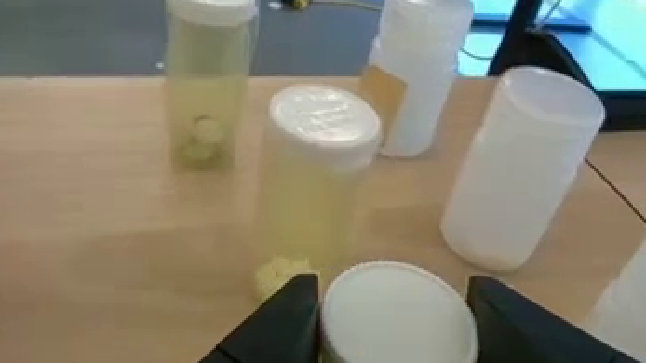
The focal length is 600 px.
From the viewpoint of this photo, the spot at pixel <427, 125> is 23.4 centimeters away.
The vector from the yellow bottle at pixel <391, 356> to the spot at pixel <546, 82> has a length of 11.9 centimeters.
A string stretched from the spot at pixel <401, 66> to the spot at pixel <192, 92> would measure 7.4 centimeters.
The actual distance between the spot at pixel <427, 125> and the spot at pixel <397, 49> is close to 3.4 centimeters.
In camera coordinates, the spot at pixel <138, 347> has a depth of 15.5 centimeters.
